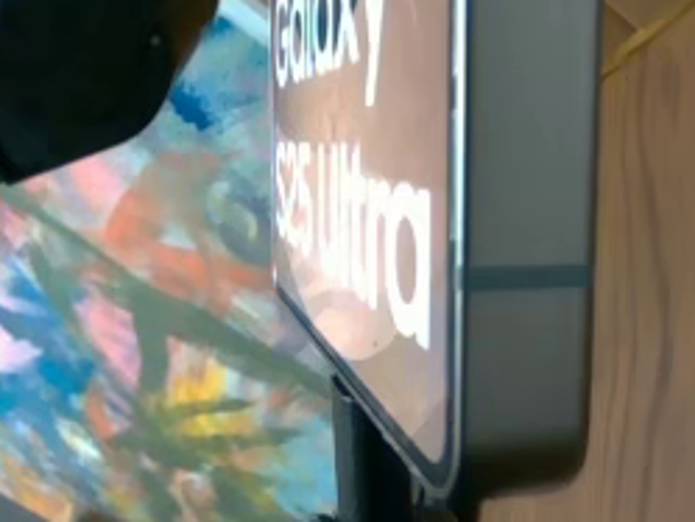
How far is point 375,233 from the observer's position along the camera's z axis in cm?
6.7

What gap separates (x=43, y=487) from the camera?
63.88 inches

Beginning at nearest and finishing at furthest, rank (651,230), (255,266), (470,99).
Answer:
1. (470,99)
2. (651,230)
3. (255,266)

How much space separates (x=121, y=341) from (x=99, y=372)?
10.0cm

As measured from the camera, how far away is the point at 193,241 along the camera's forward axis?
1086 mm

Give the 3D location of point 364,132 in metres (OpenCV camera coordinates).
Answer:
(0.001, -0.010, 0.069)

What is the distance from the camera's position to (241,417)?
1.318 m

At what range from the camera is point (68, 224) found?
1.120 m

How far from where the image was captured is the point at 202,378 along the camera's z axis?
127.7cm

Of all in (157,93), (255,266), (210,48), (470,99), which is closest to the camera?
(470,99)

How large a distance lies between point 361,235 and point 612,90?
0.737 meters

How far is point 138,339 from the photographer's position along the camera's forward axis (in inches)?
49.17

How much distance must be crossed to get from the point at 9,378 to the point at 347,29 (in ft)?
4.713

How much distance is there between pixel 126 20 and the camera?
0.220 meters

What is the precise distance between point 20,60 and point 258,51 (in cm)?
67.1

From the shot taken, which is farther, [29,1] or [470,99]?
[29,1]

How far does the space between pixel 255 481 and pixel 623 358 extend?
992 mm

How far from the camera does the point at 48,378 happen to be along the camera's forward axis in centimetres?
137.2

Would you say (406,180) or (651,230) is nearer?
(406,180)

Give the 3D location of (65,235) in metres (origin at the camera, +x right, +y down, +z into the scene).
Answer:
(-0.352, -0.032, 1.135)

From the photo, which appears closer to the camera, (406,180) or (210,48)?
(406,180)

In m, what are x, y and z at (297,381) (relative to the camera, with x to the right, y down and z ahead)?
(-0.067, 0.161, 1.226)

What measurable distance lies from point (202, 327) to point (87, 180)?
0.845 ft
